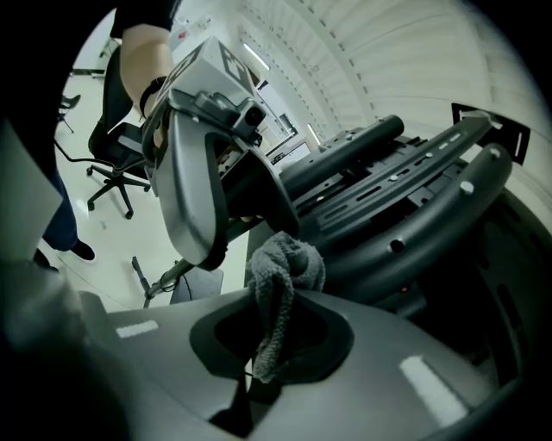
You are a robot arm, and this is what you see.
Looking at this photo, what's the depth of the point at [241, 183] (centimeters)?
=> I'd say 12.9cm.
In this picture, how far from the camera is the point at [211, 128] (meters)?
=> It's roughly 0.073m from the lens.
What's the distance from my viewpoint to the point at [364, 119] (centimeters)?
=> It's 159.1cm away.
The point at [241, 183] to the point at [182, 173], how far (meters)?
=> About 0.088m, straight-line.
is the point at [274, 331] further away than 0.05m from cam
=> yes
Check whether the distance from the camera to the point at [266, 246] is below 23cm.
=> yes
